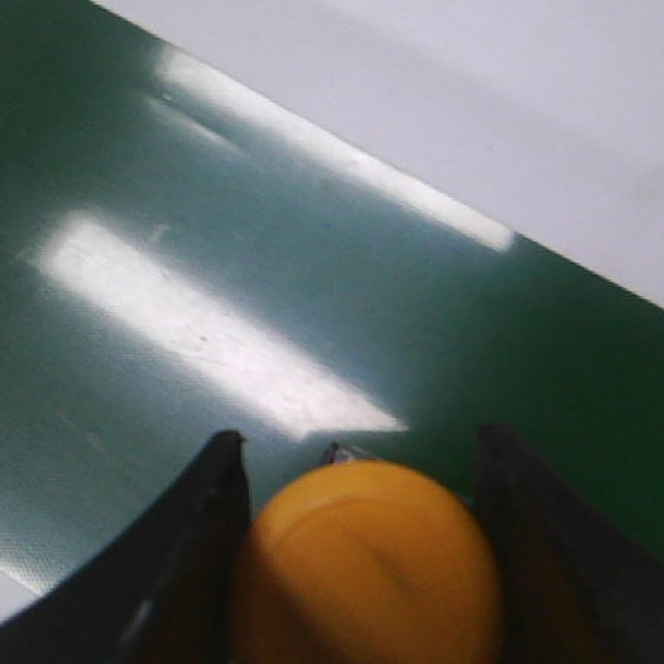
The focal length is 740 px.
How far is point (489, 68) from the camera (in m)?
0.30
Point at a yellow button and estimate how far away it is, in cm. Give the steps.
Location: (367, 565)
Edge pixels: (240, 556), (492, 556)
Apparent span = 492 - 240 = 252 px
True span ~ 3.3 cm
Depth = focal length * true span / apparent span = 740 * 3.3 / 252 = 9.7 cm
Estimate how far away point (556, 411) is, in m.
0.20
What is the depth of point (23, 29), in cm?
23.2
